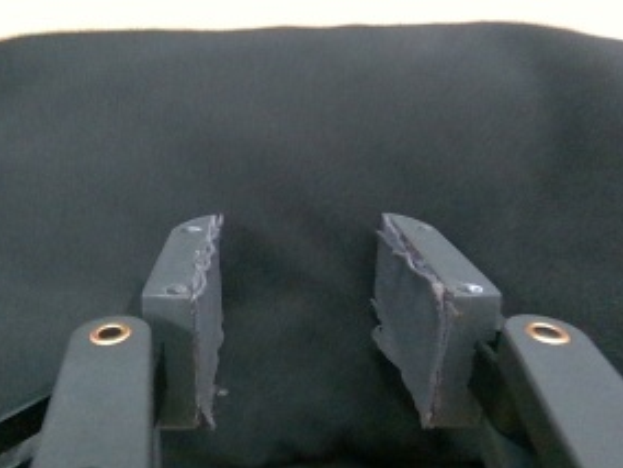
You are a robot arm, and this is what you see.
Tell me the distance from the camera to the surface at 360,295. Close to 10.9 centimetres.
Tell me the distance from the viewpoint to the surface at 86,152. 11.7 centimetres or so.
distance camera the surface at 117,299 About 10.2 centimetres from the camera.
Distance of the surface at 367,218 relative to the surface at 128,258? It comes to 5.6 centimetres.
Is the gap between the camera and the surface at 128,258 smaller than 21 centimetres? yep
